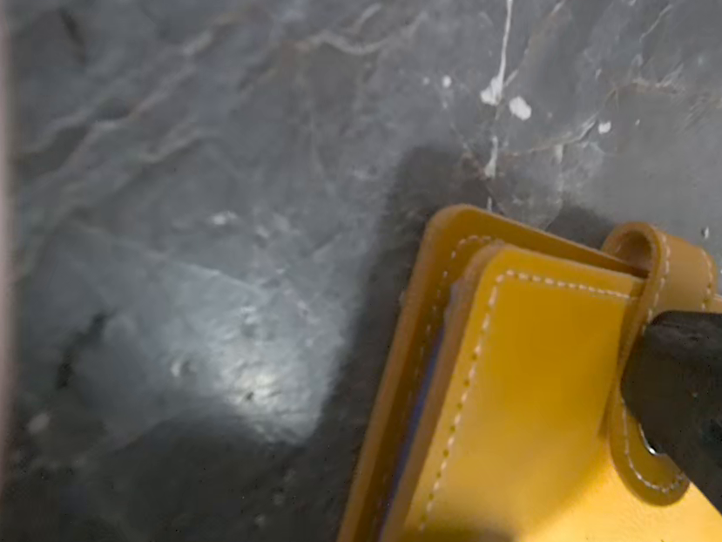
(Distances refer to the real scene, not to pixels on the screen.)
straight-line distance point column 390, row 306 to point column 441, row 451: 0.02 meters.
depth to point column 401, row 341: 0.08 meters.
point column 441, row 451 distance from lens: 0.07 meters.
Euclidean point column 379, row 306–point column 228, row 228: 0.02 meters.
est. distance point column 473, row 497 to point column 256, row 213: 0.04 meters.
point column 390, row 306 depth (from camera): 0.08 meters.
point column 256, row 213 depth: 0.07 meters.
